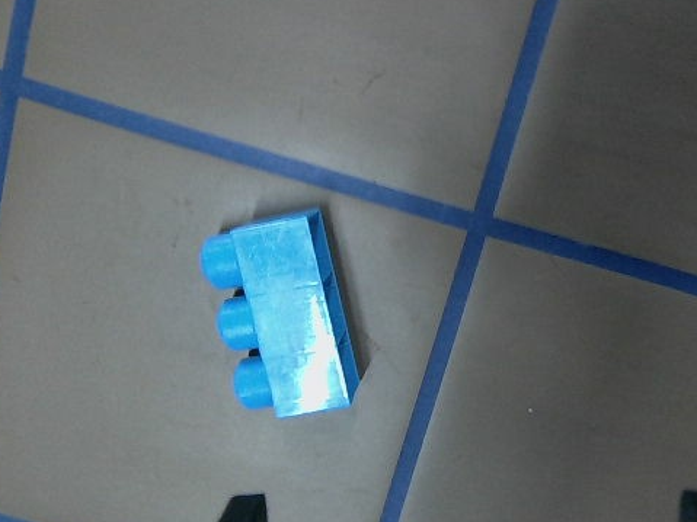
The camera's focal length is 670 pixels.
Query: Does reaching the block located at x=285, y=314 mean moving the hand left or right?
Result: left
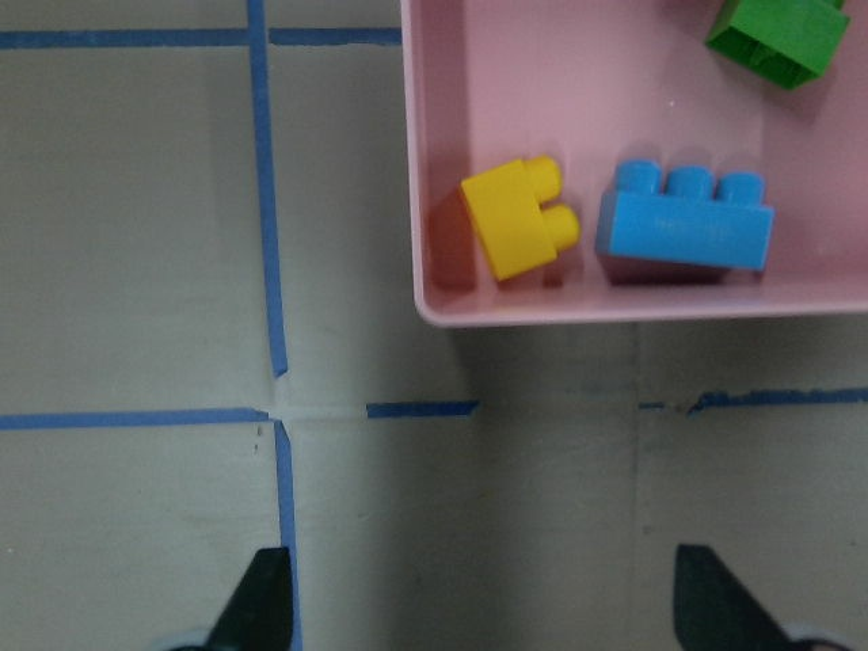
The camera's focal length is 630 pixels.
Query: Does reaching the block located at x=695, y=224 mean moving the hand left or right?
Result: right
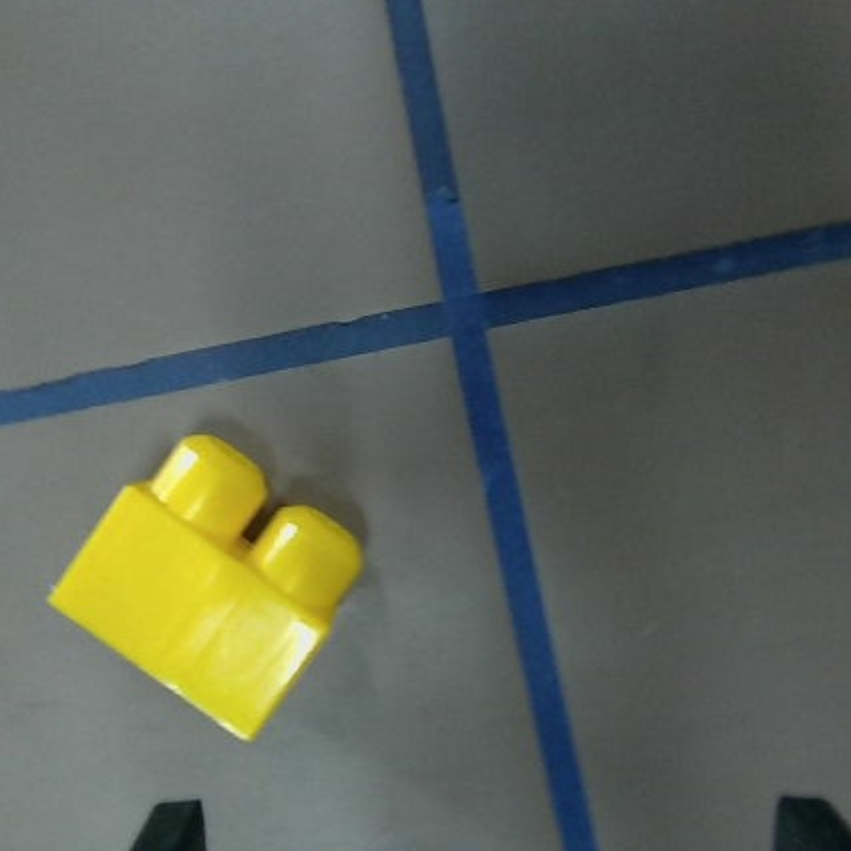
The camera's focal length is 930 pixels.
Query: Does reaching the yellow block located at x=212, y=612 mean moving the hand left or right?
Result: left
